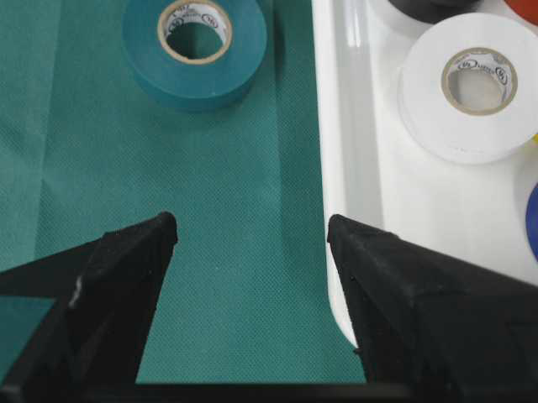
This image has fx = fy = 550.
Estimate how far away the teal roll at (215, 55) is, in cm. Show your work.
Actual size: about 6.7 cm
Edge pixels: (128, 55), (264, 55)
Size in the image = 264 - 128 = 136 px
Depth = focal length * actual size / size in the image = 550 * 6.7 / 136 = 27.1 cm
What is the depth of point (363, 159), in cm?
28.8
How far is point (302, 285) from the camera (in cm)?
27.0
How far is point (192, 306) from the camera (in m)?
0.261
